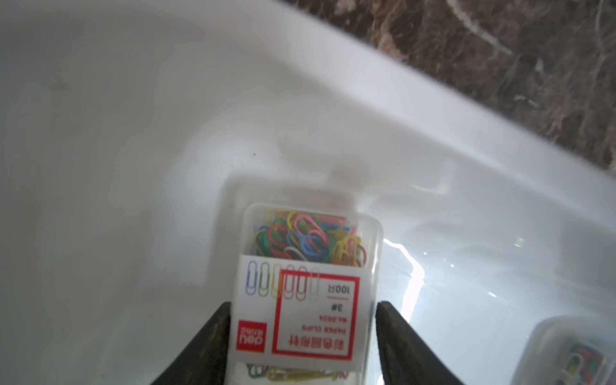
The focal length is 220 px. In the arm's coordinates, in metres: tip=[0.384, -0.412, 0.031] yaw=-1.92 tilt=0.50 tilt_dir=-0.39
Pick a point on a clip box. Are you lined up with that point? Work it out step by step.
Clip box: at (307, 283)
Where the gripper would land: (305, 314)
Gap right in the image ≈ 0.000 m
Gap up in the image ≈ 0.019 m
Image right, in the arm's axes = (cos(yaw), sin(yaw)) = (cos(-1.92), sin(-1.92)) = (-0.342, -0.940)
Image up, in the arm's axes = (-sin(yaw), cos(yaw)) = (0.940, -0.342)
Move = gap right × image right + gap up × image up = 0.000 × (-0.342, -0.940) + 0.019 × (0.940, -0.342) = (0.018, -0.006) m
Target = tip + move = (0.384, -0.412) + (0.018, -0.006) = (0.402, -0.418) m
Distance to move = √(0.018² + (-0.006)²) = 0.019 m
Lined up (within 0.02 m)? 0.019 < 0.02, so yes
